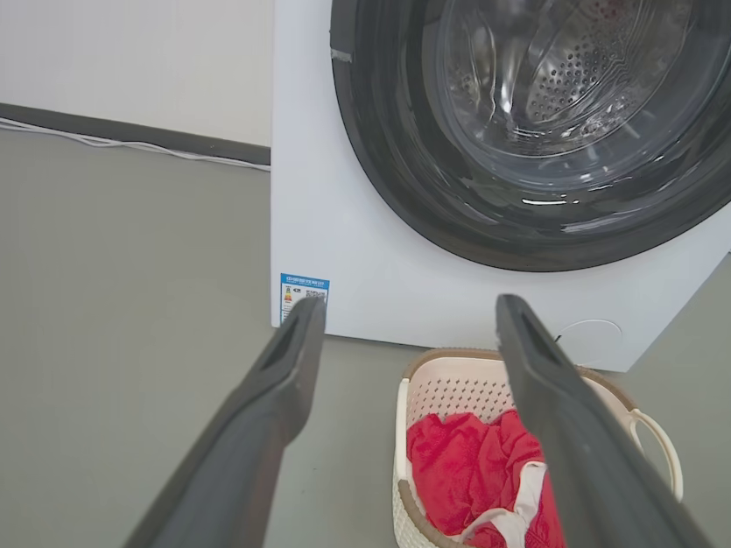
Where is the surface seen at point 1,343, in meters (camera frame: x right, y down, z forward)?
(-0.515, 0.098, 0.659)

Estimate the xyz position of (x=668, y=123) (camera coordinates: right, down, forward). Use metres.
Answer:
(0.344, -0.171, 0.440)

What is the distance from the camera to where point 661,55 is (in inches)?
16.23

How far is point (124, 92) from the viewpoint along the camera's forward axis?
1.087m

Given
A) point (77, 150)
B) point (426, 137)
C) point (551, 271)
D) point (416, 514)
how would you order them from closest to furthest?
1. point (416, 514)
2. point (426, 137)
3. point (551, 271)
4. point (77, 150)

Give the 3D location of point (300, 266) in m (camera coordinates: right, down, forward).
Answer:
(-0.090, -0.012, 0.615)

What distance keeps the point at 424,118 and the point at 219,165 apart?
76.9 centimetres

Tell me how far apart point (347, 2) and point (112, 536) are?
59.6cm

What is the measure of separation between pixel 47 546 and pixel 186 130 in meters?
0.937

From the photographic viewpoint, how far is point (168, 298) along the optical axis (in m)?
0.756

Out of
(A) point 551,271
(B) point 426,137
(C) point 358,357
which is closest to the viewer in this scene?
(B) point 426,137

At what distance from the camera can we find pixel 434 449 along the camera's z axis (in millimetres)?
574

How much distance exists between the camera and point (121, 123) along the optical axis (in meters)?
1.140

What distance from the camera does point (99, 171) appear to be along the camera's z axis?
1.012 m

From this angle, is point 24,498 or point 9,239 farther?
point 9,239

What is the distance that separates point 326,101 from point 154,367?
459 mm

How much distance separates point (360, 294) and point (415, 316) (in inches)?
3.65

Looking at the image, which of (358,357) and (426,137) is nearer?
(426,137)

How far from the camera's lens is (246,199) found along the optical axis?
993 millimetres

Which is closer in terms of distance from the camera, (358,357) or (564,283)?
(564,283)

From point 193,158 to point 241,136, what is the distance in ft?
0.425

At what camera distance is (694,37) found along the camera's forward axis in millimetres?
389

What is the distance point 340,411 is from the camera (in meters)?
0.629
